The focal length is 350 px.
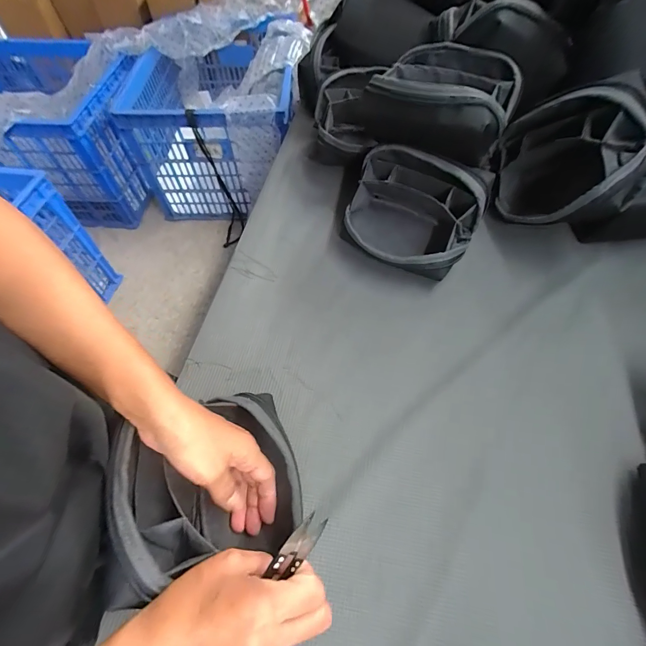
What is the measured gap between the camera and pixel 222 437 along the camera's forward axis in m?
0.28

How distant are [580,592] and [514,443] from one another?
12.7 cm

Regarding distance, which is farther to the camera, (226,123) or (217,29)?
(217,29)

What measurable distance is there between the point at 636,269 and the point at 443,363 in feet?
1.05

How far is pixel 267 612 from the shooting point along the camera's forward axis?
0.21m

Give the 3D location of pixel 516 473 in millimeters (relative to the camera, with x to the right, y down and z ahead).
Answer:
(196, 152, 359)

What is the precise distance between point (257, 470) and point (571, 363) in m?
0.38

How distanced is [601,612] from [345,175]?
1.988 feet

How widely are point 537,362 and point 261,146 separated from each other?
136.3cm

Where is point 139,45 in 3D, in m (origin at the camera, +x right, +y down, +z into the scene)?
(-0.894, -1.349, 1.726)

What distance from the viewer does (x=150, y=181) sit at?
173.0cm

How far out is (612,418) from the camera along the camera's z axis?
1.249 ft

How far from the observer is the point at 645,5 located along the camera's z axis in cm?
44.4

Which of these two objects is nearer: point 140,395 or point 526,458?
point 140,395

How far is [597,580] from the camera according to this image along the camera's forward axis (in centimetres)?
30.9

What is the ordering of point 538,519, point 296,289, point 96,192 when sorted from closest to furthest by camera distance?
point 538,519
point 296,289
point 96,192

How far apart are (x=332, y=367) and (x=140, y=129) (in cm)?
159.5

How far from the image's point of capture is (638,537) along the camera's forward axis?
0.33 metres

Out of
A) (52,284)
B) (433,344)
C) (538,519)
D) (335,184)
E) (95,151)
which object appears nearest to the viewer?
(52,284)

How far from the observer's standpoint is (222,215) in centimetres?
181.6

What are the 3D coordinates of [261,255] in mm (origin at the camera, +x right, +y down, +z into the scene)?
(-90, -98, 519)

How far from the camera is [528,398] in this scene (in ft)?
1.31

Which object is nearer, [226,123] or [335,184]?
[335,184]
